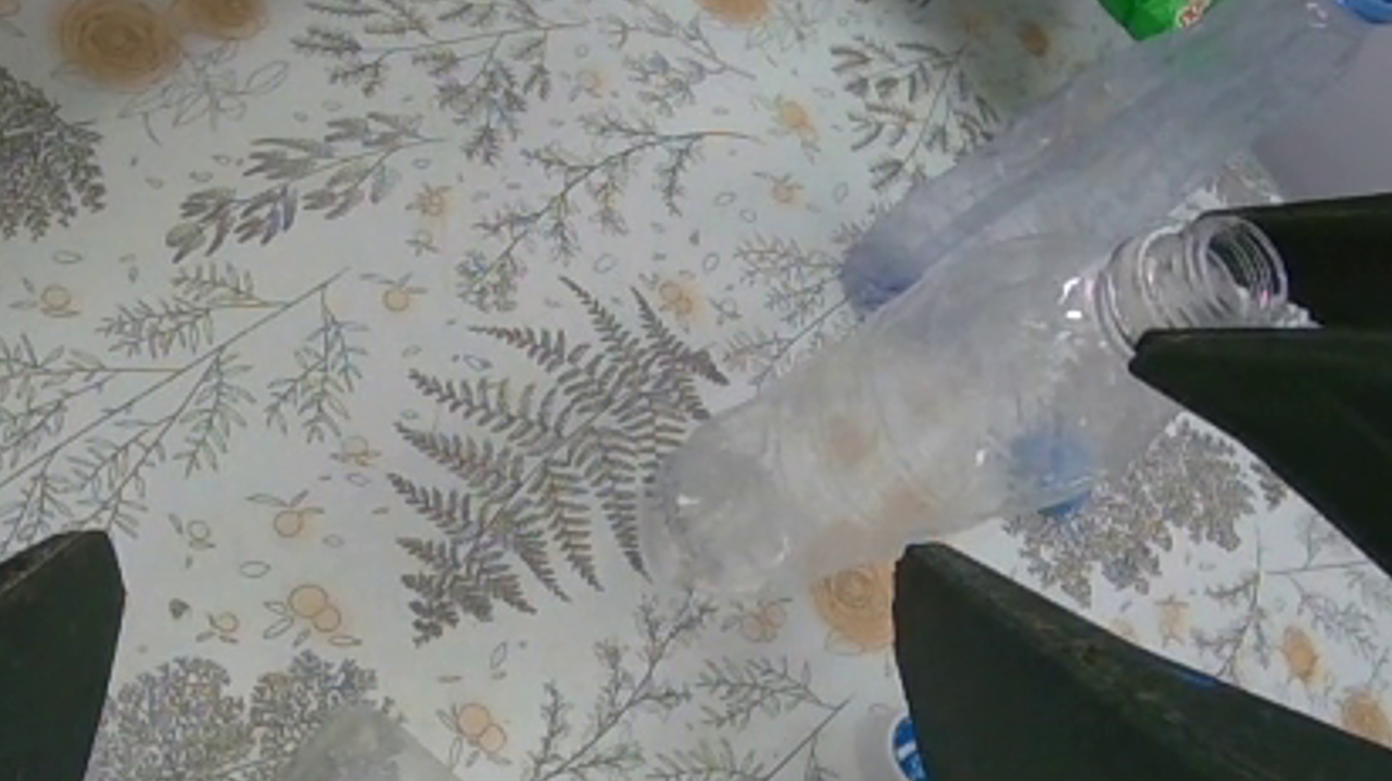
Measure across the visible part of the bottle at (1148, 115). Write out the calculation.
True span: about 4.9 cm
Edges: (1112, 59), (1194, 187)
Span in the image = sqrt((1194 - 1112)^2 + (187 - 59)^2) = 152 px
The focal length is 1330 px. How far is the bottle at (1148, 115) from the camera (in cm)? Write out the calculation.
Distance from the camera = focal length * true span / span in the image = 1330 * 4.9 / 152 = 42.9 cm
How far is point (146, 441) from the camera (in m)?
0.388
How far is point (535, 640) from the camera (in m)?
0.408
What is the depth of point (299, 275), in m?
0.429
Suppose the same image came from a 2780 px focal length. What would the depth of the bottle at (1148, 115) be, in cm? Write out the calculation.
Distance from the camera = focal length * true span / span in the image = 2780 * 4.9 / 152 = 89.6 cm
